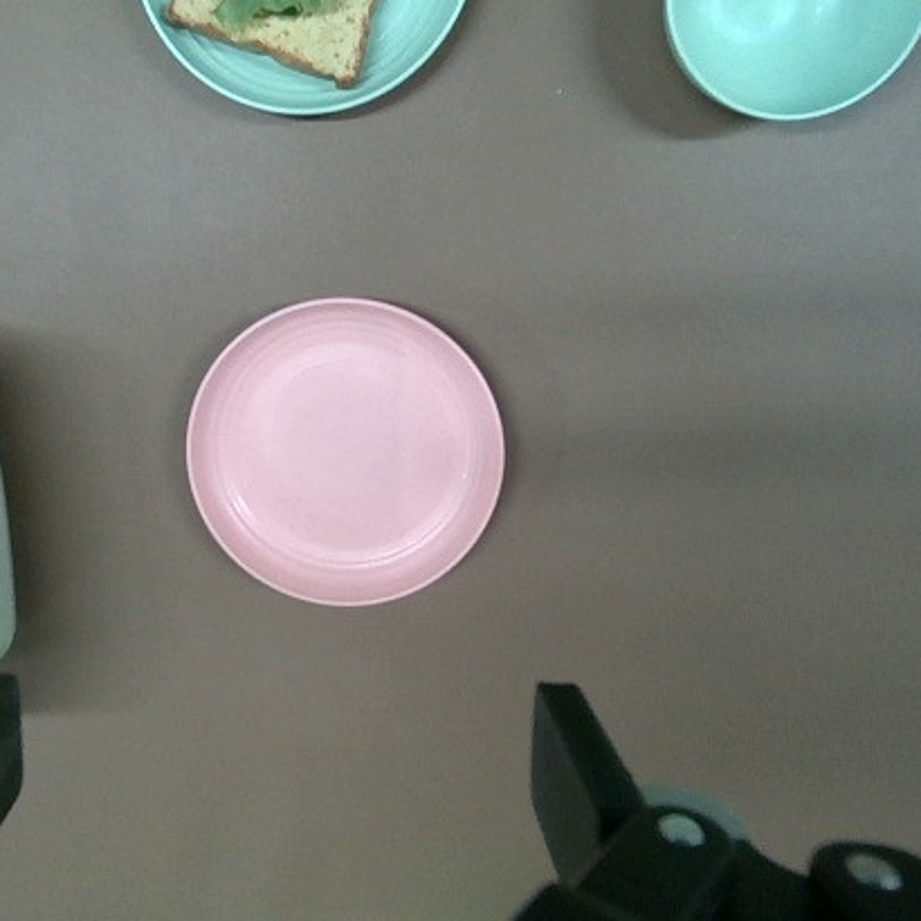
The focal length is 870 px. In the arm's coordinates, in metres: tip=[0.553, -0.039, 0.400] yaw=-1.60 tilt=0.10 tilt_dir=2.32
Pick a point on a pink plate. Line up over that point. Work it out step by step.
Pink plate: pixel (342, 436)
Where the gripper would land: (362, 398)
Gap right in the image ≈ -0.013 m
Gap up in the image ≈ -0.025 m
Image right, in the arm's axes = (cos(yaw), sin(yaw)) = (cos(-1.60), sin(-1.60)) = (-0.029, -1.000)
Image up, in the arm's axes = (-sin(yaw), cos(yaw)) = (1.000, -0.029)
Move = gap right * image right + gap up * image up = -0.013 * (-0.029, -1.000) + (-0.025) * (1.000, -0.029) = (-0.025, 0.014) m
New position = tip + move = (0.553, -0.039) + (-0.025, 0.014) = (0.528, -0.025) m
Distance to move = sqrt((-0.025)^2 + 0.014^2) = 0.029 m
Lined up to begin with (within 0.02 m)? 0.029 >= 0.02, so no
